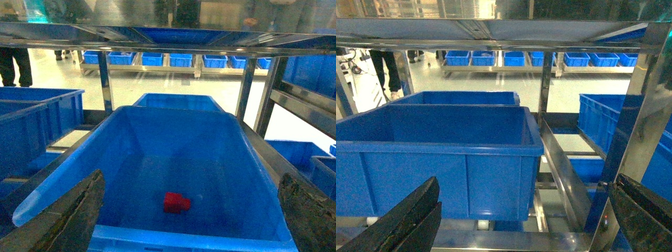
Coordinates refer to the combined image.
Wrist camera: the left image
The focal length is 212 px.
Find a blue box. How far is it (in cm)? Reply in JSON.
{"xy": [179, 157], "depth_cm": 66.4}
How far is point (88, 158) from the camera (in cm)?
39.1
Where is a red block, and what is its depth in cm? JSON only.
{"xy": [176, 202], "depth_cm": 45.9}
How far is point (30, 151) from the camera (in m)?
0.667
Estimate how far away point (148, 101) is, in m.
1.044
